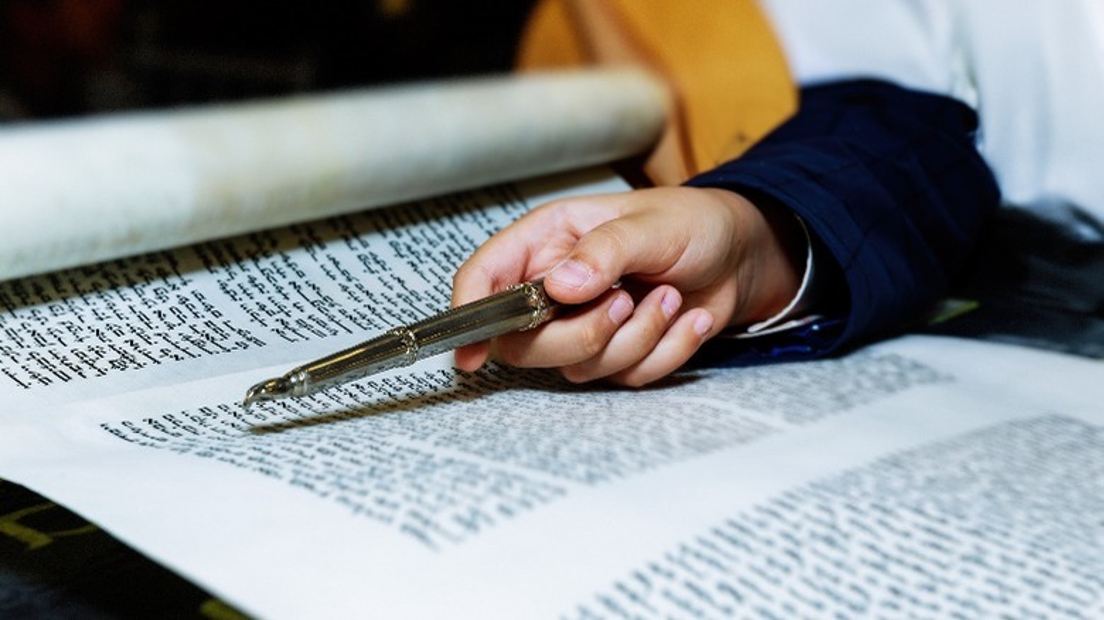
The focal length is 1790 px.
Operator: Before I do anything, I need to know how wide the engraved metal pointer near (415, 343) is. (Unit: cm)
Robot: About 1.1 centimeters
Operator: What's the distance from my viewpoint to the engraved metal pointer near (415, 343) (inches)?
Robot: About 22.7 inches
